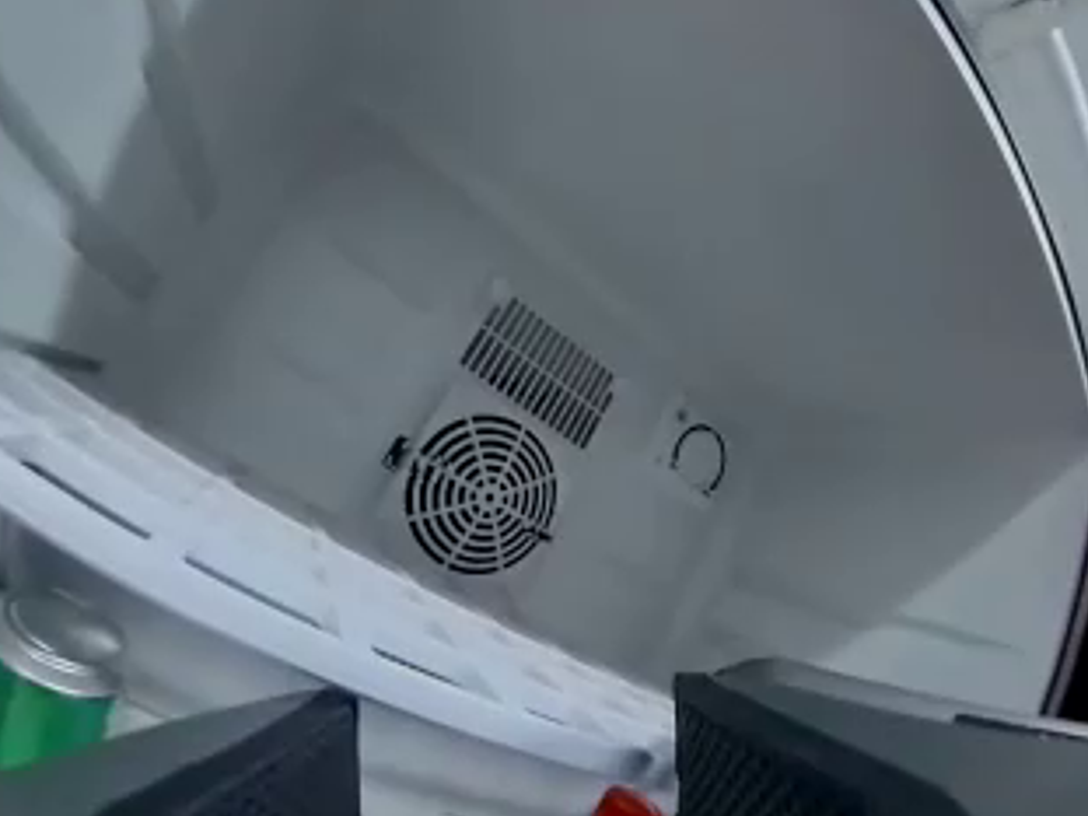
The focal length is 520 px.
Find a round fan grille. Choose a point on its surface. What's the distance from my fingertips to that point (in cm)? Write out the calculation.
Where the fingertips would meet: pixel (555, 654), depth ≈ 11.0 cm
Round fan grille: pixel (481, 492), depth ≈ 24.8 cm
Ahead = object depth - fingertip depth = 24.8 - 11.0 = 13.8 cm
Right of the fingertips ≈ -2.6 cm
Down from the fingertips ≈ -1.5 cm
Distance = sqrt(ahead^2 + right^2 + down^2) = sqrt(13.8^2 + (-2.6)^2 + (-1.5)^2) = 14.1 cm
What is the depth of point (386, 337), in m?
0.242
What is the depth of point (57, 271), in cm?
11.0
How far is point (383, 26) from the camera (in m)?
0.174
